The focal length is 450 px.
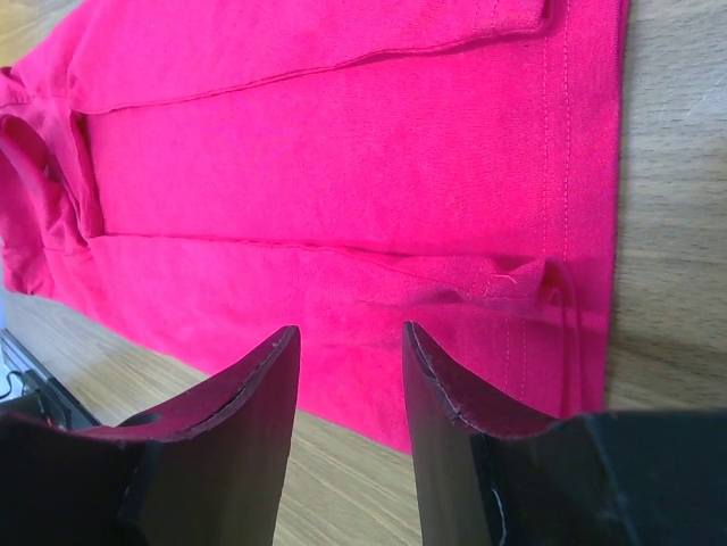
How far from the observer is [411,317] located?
190mm

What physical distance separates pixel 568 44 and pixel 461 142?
1.76 inches

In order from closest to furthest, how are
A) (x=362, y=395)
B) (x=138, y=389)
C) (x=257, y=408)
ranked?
(x=257, y=408), (x=362, y=395), (x=138, y=389)

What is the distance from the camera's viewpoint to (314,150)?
0.697ft

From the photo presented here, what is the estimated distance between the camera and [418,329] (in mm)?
135

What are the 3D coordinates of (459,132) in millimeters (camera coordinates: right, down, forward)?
(34, -52, 163)

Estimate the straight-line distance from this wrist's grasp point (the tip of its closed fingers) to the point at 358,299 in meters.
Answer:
0.052

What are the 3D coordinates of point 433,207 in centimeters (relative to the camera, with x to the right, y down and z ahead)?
(2.6, -2.7, 17.6)

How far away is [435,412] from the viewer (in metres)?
0.082

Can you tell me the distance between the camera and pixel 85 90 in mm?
358

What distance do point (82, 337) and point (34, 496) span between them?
0.570 metres

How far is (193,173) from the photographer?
0.285 metres

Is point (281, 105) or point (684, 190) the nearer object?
point (684, 190)

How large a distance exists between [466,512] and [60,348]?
677mm

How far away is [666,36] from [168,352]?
34.5 cm

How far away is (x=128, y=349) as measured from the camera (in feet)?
1.394

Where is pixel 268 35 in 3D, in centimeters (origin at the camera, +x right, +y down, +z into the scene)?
(-4.6, -11.5, 21.3)

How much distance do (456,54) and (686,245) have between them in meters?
0.097

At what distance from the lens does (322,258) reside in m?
0.216

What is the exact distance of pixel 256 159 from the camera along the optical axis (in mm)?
242

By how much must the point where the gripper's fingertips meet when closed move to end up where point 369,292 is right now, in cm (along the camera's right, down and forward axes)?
(0.7, -1.2, 4.4)

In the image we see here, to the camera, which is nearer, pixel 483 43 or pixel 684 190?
pixel 684 190

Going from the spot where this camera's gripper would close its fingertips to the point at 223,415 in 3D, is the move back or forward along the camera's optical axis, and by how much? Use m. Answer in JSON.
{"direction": "back", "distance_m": 0.072}

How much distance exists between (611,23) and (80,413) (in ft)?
2.219

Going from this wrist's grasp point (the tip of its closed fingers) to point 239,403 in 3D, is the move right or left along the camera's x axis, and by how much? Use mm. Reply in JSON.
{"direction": "left", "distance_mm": 18}

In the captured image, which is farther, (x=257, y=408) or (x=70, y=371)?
(x=70, y=371)

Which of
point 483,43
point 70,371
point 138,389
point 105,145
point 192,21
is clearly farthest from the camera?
point 70,371
